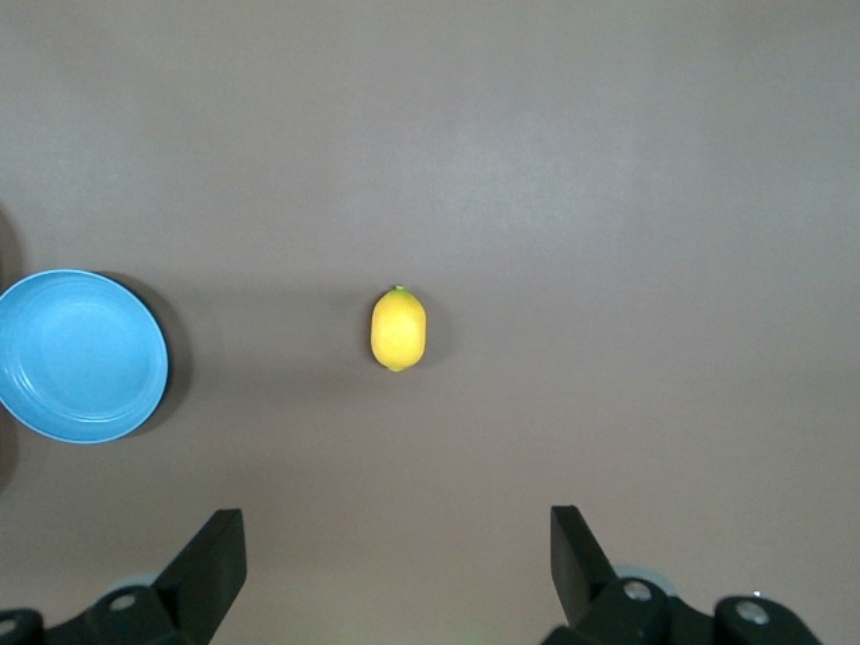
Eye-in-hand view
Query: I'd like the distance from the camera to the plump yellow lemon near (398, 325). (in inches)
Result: Roughly 21.1 in
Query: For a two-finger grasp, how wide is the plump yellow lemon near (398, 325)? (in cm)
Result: Roughly 5.7 cm
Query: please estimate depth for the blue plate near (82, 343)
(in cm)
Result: Roughly 57.8 cm
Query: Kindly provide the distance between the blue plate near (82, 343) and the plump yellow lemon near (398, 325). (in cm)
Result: Roughly 36.0 cm
